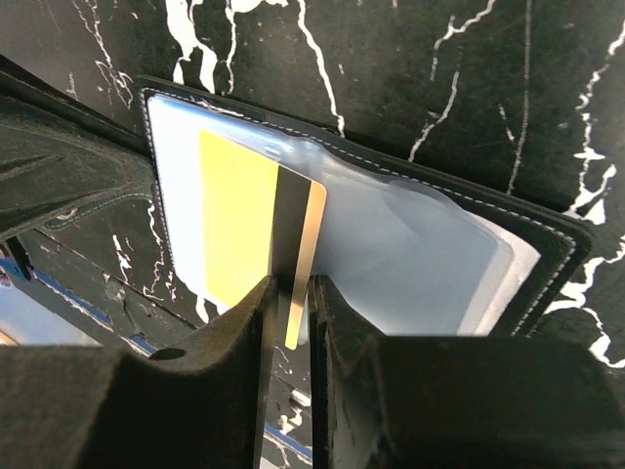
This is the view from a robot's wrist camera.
> how far apart the spot at x=471, y=300 and the spot at x=606, y=353
A: 1.7 inches
B: 1.1 inches
A: 1.7 inches
> Is the spot at x=41, y=197 further away from the camera than the spot at x=420, y=157?
A: Yes
B: No
A: Yes
> In this image, which is closer: the spot at x=546, y=138 or the spot at x=606, y=353?
A: the spot at x=546, y=138
B: the spot at x=606, y=353
A: the spot at x=546, y=138
> Depth to the spot at x=471, y=300, please.
A: 8.8 inches
B: 4.8 inches
B: 4.8 inches
> Check which of the spot at x=424, y=143 and the spot at x=212, y=86 is farther from the camera.
A: the spot at x=424, y=143
B: the spot at x=212, y=86
B: the spot at x=212, y=86
> Any idea how far the spot at x=424, y=143 is from the spot at x=41, y=197?
A: 5.5 inches
B: 8.6 inches
A: 5.5 inches
> Let me check the distance from the spot at x=546, y=138 to the spot at x=212, y=86.
A: 17.2 inches
B: 4.1 inches
C: 8.4 inches
D: 35.2 inches
B: 4.1 inches
